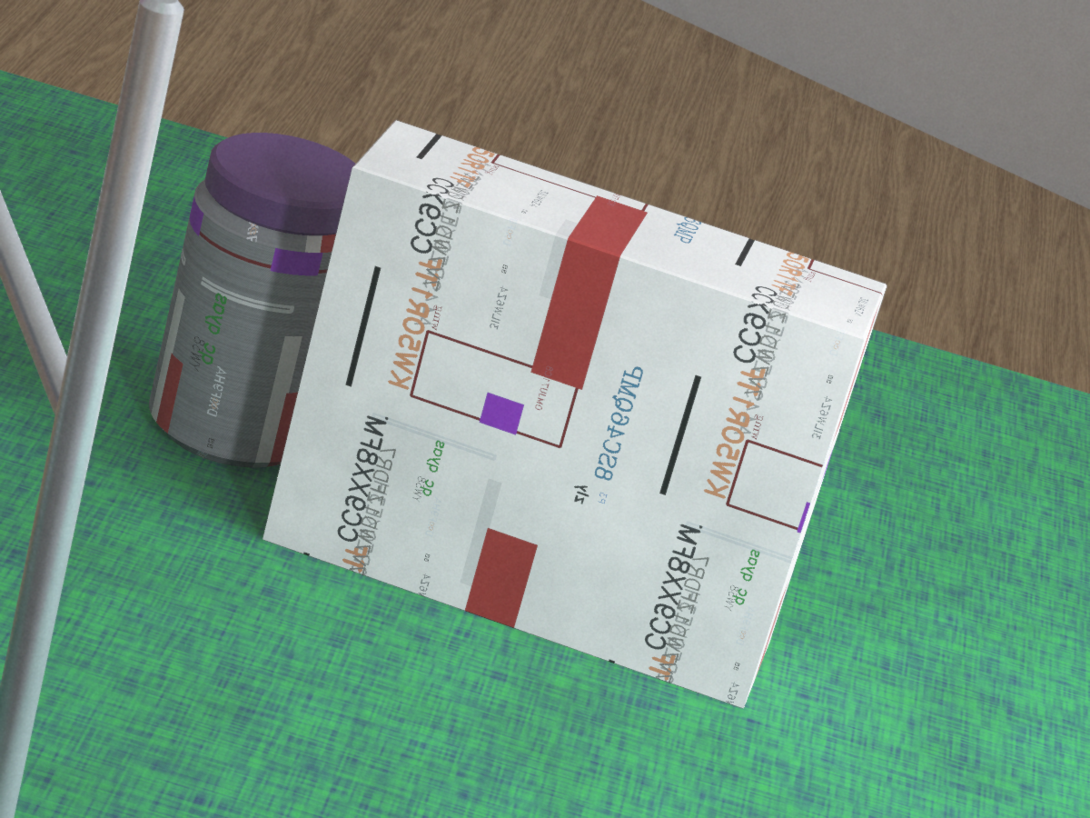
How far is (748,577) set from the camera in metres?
1.236

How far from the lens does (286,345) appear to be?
1300 mm

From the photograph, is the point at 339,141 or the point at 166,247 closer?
the point at 166,247

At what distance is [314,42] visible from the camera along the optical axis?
4.221 meters

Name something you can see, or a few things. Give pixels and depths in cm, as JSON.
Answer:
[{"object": "box", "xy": [568, 410], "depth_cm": 122.7}]

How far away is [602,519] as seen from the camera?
124.2 centimetres

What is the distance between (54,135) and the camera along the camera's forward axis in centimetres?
157.2

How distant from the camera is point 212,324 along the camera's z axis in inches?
51.12

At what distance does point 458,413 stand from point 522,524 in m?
0.051

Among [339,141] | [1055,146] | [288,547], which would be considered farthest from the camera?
[1055,146]

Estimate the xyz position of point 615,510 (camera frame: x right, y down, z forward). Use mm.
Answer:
(27, 39, 1239)

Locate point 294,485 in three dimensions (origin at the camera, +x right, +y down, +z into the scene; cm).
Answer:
(-9.8, 3.0, 126.9)

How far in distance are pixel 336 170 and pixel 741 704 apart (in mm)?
270

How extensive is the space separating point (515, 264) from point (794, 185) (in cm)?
301.4

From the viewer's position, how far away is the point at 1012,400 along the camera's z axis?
62.10 inches

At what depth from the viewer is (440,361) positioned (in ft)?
4.042

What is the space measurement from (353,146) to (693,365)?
9.106 ft

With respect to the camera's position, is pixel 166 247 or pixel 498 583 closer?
pixel 498 583
